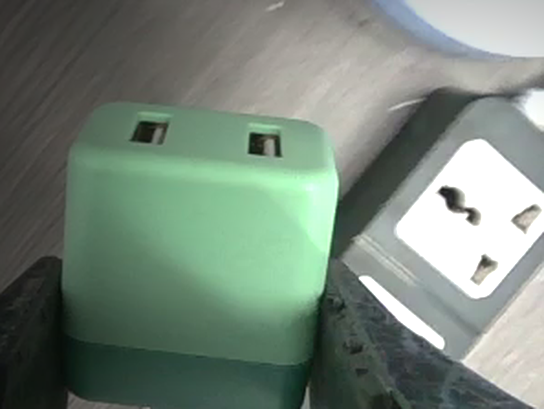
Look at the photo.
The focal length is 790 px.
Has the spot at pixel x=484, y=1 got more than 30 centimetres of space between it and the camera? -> Nope
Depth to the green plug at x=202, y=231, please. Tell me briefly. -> The green plug at x=202, y=231 sits about 11.4 centimetres away.
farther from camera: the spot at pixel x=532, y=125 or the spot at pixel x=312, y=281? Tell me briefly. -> That would be the spot at pixel x=532, y=125.
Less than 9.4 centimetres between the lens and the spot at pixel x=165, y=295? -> Nope
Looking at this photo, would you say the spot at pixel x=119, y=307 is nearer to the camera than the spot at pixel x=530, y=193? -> Yep
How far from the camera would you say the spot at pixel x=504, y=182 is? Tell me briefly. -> Close to 22.7 centimetres.
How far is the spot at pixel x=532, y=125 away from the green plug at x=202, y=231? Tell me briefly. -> About 14.0 centimetres.
